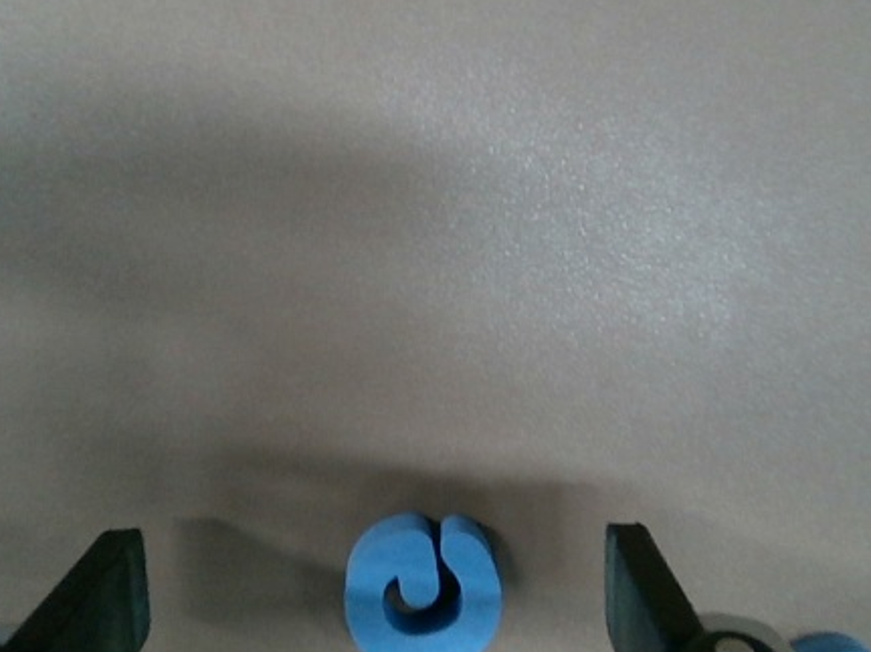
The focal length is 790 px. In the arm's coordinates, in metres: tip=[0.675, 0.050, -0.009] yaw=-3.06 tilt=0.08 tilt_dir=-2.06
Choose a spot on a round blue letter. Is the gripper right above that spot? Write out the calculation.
Round blue letter: pixel (421, 592)
Going straight down, the gripper lands at: (376, 540)
Gap right in the image: about 0.008 m
Gap up in the image: about -0.007 m
Image right, in the arm's axes = (cos(yaw), sin(yaw)) = (cos(-3.06), sin(-3.06)) = (-0.997, -0.082)
Image up, in the arm's axes = (-sin(yaw), cos(yaw)) = (0.082, -0.997)
Move = gap right * image right + gap up * image up = 0.008 * (-0.997, -0.082) + (-0.007) * (0.082, -0.997) = (-0.009, 0.006) m
Target = tip + move = (0.675, 0.050) + (-0.009, 0.006) = (0.666, 0.056) m
Length of the move = sqrt((-0.009)^2 + 0.006^2) = 0.011 m
Lined up (within 0.02 m)? 0.011 < 0.02, so yes
